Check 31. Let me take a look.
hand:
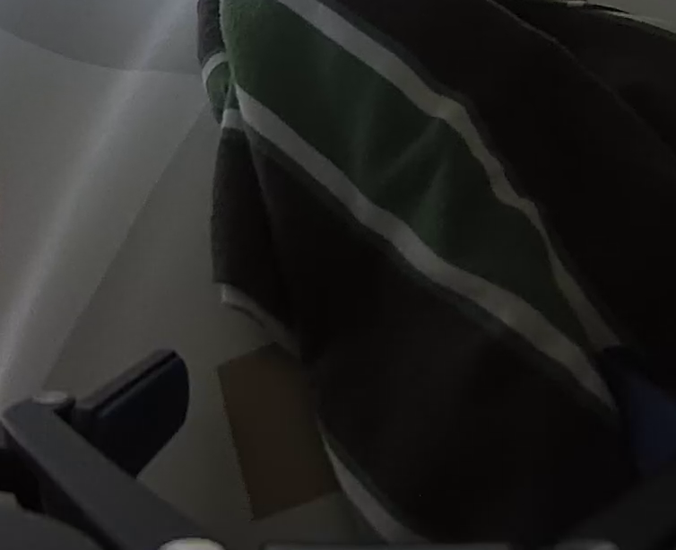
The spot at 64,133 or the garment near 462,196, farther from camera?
Measured from the camera, the farther of the spot at 64,133 and the garment near 462,196 is the spot at 64,133.
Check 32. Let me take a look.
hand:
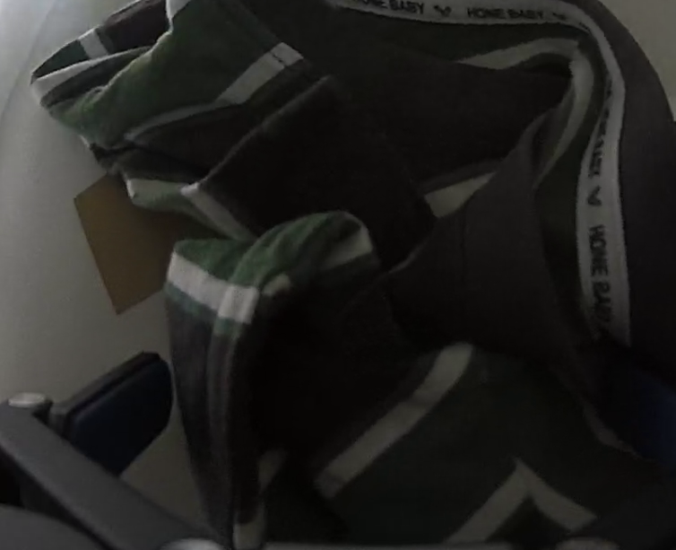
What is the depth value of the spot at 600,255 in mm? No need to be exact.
The spot at 600,255 is at a depth of 125 mm.
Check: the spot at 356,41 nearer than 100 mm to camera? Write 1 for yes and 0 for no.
0
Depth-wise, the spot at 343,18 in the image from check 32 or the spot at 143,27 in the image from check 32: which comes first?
Of the spot at 343,18 in the image from check 32 and the spot at 143,27 in the image from check 32, the shallower in depth is the spot at 343,18 in the image from check 32.
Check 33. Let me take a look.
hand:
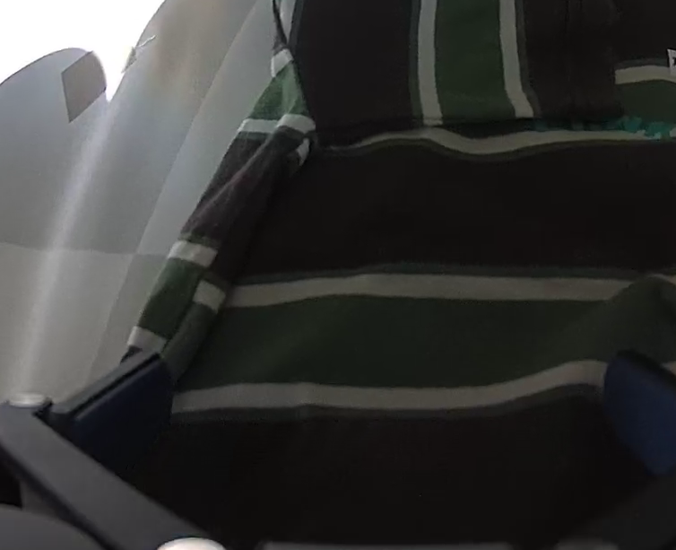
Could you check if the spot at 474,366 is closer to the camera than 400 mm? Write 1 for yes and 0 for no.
1
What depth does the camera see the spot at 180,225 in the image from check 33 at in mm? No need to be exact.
The image puts the spot at 180,225 in the image from check 33 at a depth of 211 mm.
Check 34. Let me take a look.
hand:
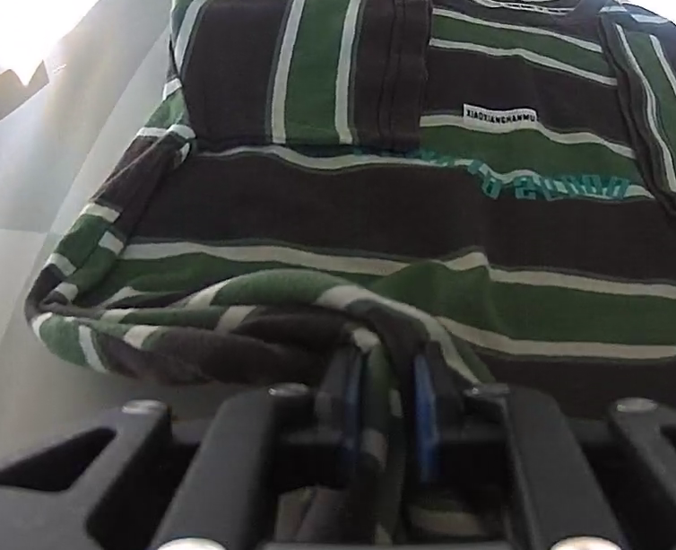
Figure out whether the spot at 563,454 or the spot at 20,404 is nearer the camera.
Of the spot at 20,404 and the spot at 563,454, the one in front from the camera's view is the spot at 563,454.
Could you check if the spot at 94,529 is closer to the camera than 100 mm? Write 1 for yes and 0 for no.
1
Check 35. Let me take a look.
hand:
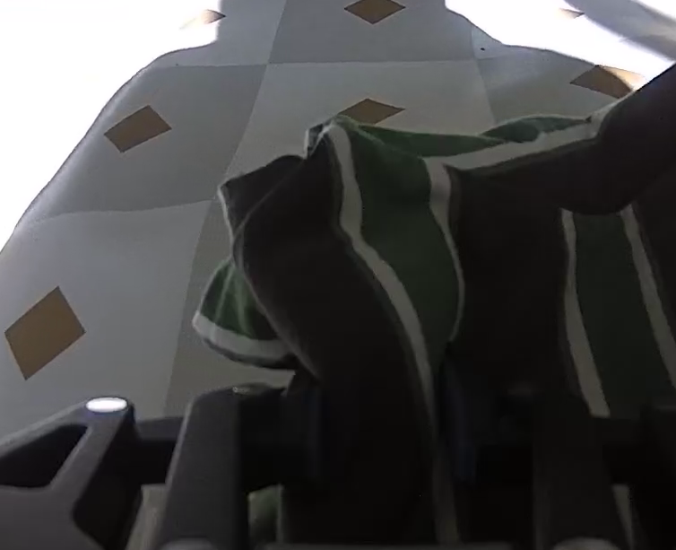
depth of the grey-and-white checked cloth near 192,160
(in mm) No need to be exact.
Looking through the camera, the grey-and-white checked cloth near 192,160 is about 436 mm away.
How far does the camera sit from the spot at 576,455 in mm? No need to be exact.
The camera sees the spot at 576,455 at a depth of 80 mm.
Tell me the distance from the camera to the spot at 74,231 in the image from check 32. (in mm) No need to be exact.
Relative to the camera, the spot at 74,231 in the image from check 32 sits at a depth of 189 mm.
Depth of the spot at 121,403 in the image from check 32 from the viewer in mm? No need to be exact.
From the lens, the spot at 121,403 in the image from check 32 is about 116 mm away.
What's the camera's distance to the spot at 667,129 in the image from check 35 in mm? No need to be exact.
The camera sees the spot at 667,129 in the image from check 35 at a depth of 172 mm.
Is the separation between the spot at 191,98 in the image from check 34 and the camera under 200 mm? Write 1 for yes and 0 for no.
0
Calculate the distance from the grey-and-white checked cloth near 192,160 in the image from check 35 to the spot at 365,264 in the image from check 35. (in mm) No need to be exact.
The vector from the grey-and-white checked cloth near 192,160 in the image from check 35 to the spot at 365,264 in the image from check 35 has a length of 321 mm.
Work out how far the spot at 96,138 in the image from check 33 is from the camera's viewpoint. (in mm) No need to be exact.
The distance between the lens and the spot at 96,138 in the image from check 33 is 258 mm.
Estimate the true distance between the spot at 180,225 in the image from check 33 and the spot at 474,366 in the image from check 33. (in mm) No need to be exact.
Going straight from the spot at 180,225 in the image from check 33 to the spot at 474,366 in the image from check 33 covers 104 mm.
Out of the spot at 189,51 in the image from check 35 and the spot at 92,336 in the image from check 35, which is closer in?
Weighing the spot at 189,51 in the image from check 35 against the spot at 92,336 in the image from check 35 for camera distance, the nearer is the spot at 92,336 in the image from check 35.
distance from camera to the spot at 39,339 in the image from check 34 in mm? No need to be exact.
The spot at 39,339 in the image from check 34 has a depth from the camera of 219 mm.
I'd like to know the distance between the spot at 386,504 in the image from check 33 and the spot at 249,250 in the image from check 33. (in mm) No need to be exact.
The vector from the spot at 386,504 in the image from check 33 to the spot at 249,250 in the image from check 33 has a length of 81 mm.
